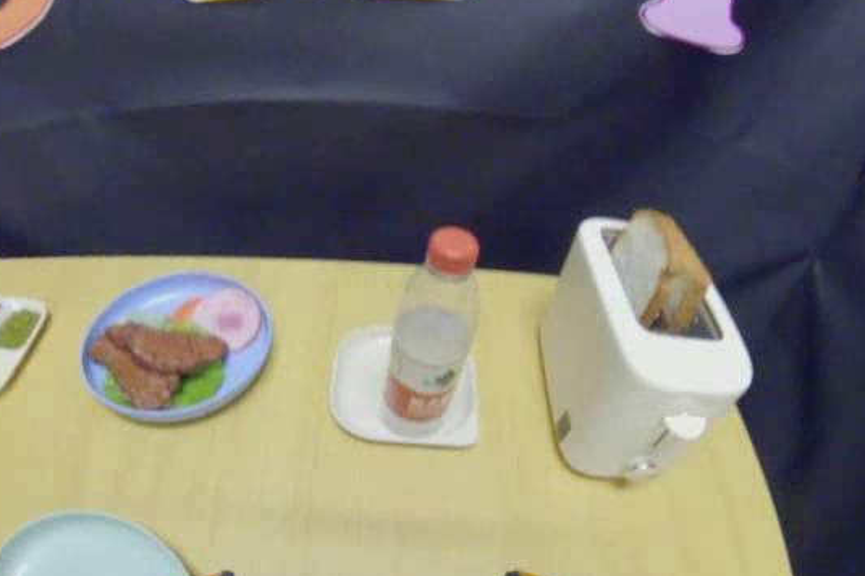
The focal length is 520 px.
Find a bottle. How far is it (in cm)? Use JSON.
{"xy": [438, 301], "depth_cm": 33.4}
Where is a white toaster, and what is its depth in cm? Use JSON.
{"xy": [641, 382], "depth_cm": 32.8}
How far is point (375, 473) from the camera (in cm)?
44.8
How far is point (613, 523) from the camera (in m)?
0.42
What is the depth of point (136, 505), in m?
0.41
